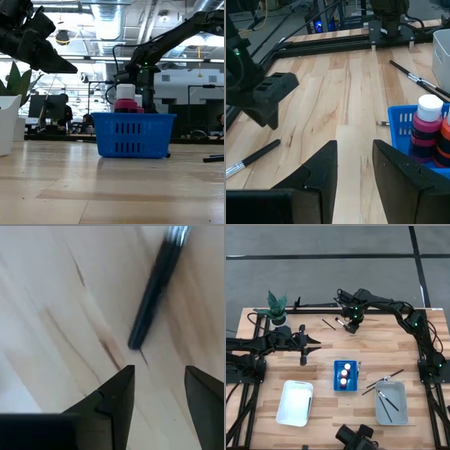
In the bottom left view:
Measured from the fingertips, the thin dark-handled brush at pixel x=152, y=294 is 47 millimeters away.
